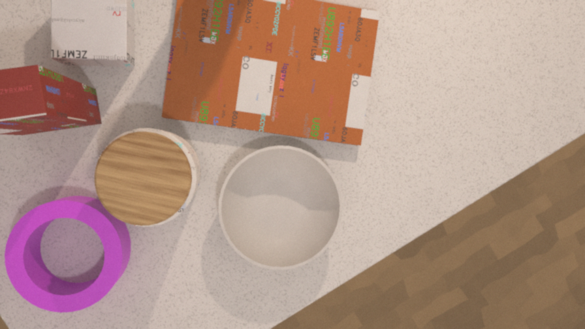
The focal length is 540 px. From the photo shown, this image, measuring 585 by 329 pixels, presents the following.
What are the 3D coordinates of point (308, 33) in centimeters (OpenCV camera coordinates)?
(1.7, -14.0, 57.7)

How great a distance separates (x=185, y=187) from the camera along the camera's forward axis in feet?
1.550

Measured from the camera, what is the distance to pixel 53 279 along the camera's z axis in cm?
55.8

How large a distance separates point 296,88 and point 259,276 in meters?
0.210

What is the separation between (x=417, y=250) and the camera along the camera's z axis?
148.5cm

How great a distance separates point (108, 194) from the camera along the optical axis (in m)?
0.465

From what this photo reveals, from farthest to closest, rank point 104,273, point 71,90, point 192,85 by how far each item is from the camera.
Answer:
point 192,85
point 104,273
point 71,90

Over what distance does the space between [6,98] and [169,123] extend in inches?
7.95

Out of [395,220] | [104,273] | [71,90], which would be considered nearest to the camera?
[71,90]

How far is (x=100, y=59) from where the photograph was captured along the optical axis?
20.56 inches

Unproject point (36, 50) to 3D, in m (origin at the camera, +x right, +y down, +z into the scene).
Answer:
(-0.266, -0.118, 0.559)

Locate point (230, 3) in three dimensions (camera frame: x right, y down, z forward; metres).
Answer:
(-0.066, -0.169, 0.566)

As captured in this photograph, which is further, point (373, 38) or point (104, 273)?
point (373, 38)

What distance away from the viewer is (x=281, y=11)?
57.2 cm

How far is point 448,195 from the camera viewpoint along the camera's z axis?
61.8cm

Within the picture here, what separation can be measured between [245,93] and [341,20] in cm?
13.1

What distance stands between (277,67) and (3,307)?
0.382m

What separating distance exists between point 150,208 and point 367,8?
0.324 metres

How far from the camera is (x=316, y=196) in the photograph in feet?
1.936

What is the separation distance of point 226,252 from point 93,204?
14.8 cm

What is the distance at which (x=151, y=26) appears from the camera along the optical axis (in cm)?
57.2

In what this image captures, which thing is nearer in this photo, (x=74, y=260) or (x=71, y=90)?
(x=71, y=90)
